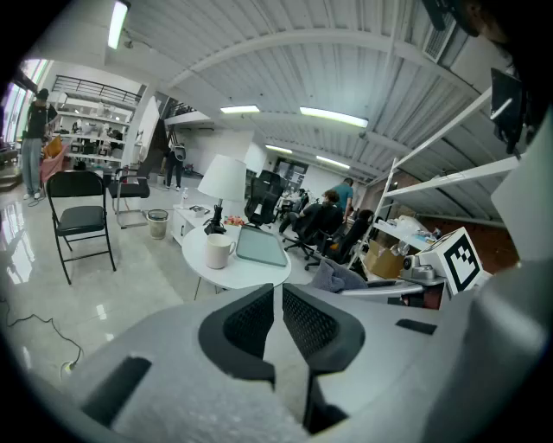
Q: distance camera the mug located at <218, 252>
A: 37.9 cm
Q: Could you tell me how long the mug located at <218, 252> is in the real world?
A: 11.7 cm
